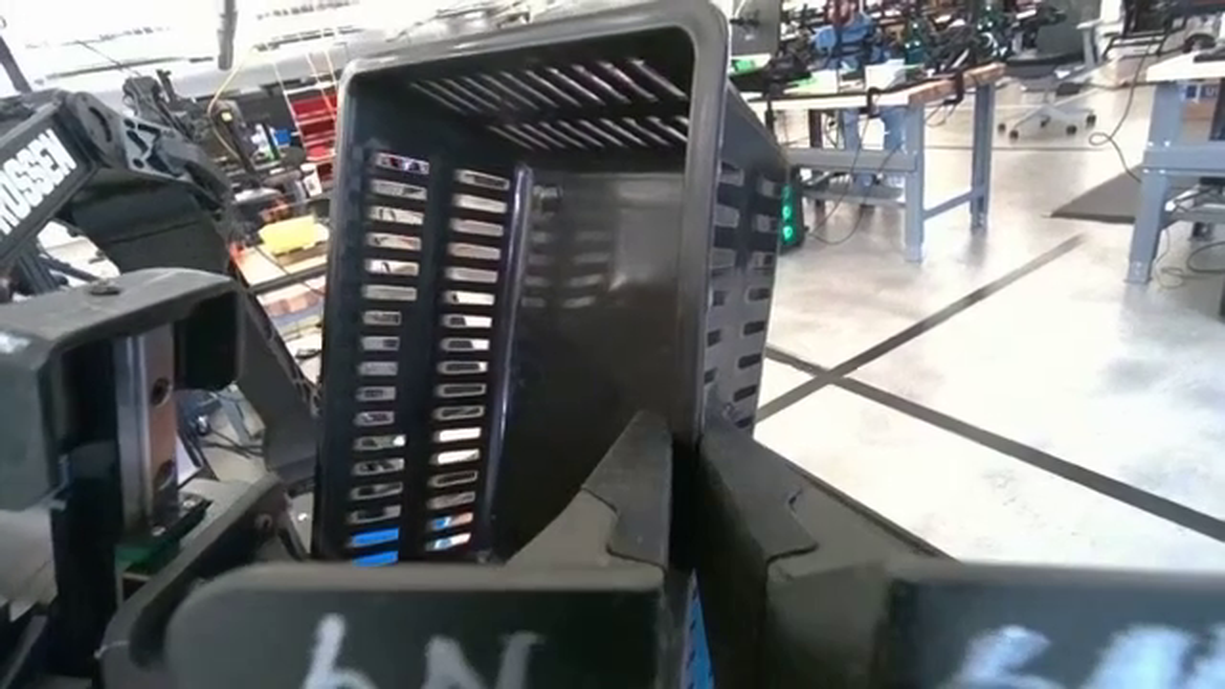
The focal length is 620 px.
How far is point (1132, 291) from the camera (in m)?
2.521
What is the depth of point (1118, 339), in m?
2.248
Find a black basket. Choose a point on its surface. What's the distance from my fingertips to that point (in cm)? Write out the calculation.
Where the fingertips would meet: pixel (671, 445), depth ~ 10.9 cm
Black basket: pixel (556, 155), depth ~ 19.0 cm
Ahead = object depth - fingertip depth = 19.0 - 10.9 = 8.1 cm
Right of the fingertips ~ -2.7 cm
Down from the fingertips ~ -7.5 cm
Distance = sqrt(ahead**2 + right**2 + down**2) = sqrt(8.1**2 + (-2.7)**2 + (-7.5)**2) = 11.4 cm
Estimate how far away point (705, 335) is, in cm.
10.1
